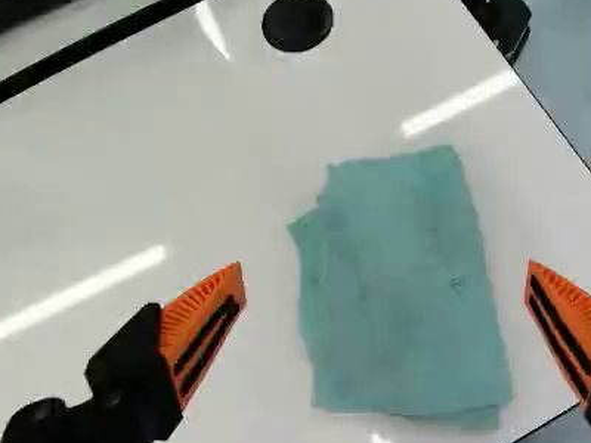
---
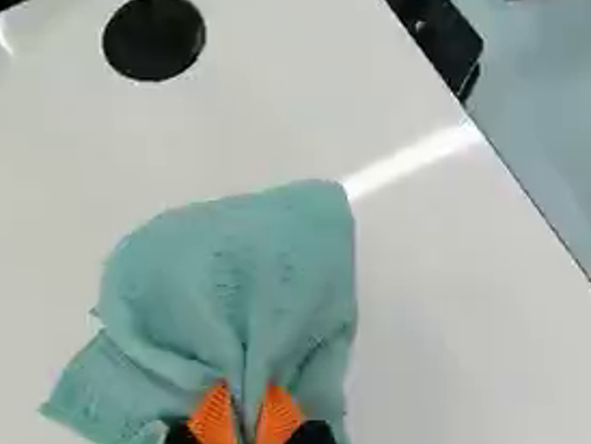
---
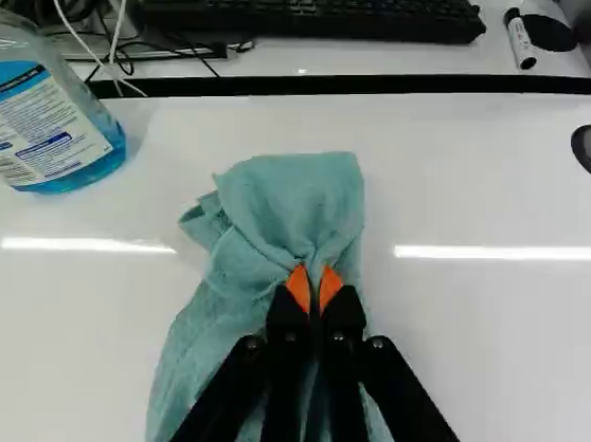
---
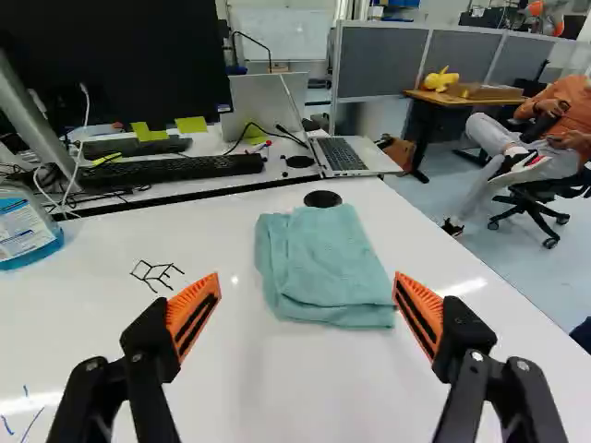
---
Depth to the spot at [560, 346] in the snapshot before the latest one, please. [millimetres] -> 170 mm.
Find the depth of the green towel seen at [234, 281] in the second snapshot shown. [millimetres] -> 173 mm.
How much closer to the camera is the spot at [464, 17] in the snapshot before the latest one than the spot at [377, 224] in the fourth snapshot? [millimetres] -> 133 mm.
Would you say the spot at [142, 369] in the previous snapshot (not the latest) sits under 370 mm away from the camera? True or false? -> True.
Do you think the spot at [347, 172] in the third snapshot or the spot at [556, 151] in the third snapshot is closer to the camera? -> The spot at [347, 172] in the third snapshot.
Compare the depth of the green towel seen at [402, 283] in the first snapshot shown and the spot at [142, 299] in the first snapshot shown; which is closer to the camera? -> The green towel seen at [402, 283] in the first snapshot shown.
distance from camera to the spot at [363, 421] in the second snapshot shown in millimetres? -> 338 mm.
